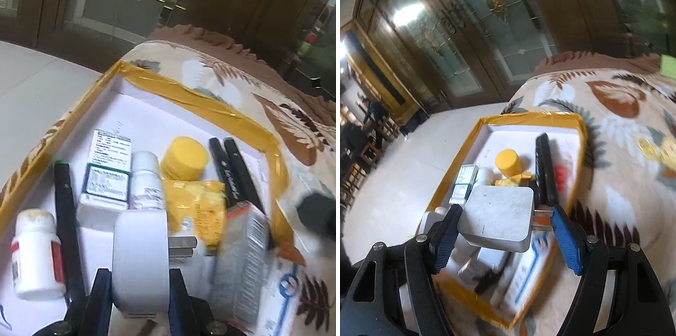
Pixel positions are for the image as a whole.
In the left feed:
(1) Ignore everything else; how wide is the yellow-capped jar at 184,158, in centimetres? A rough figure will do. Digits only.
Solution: 4
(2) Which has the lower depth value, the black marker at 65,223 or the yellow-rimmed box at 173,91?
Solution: black marker
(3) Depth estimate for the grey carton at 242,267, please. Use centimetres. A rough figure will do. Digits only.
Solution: 17
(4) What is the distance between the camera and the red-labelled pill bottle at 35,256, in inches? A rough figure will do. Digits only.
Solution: 6
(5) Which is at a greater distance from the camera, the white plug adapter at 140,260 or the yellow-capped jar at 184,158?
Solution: yellow-capped jar
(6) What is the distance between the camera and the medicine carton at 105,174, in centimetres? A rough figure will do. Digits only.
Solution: 20
